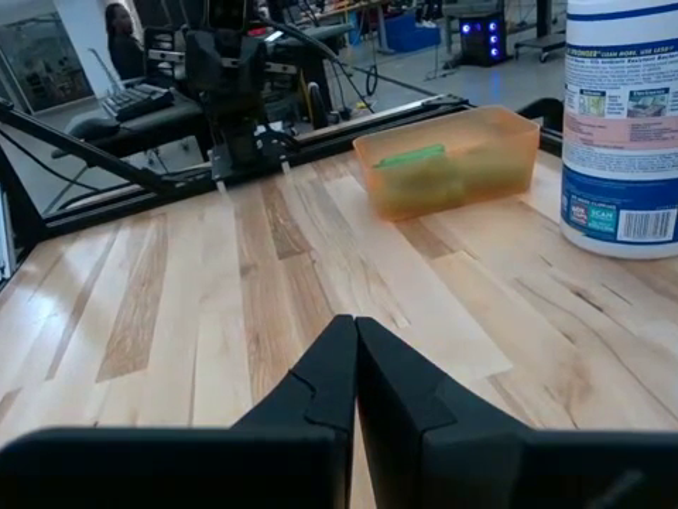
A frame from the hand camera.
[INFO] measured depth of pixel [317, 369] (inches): 3
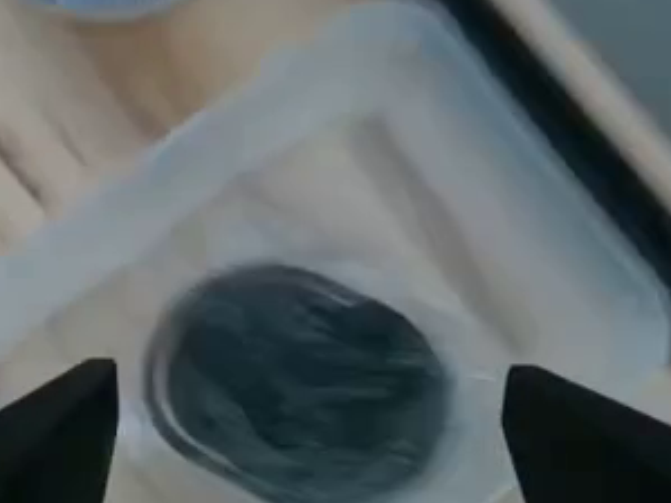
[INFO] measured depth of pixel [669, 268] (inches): 10
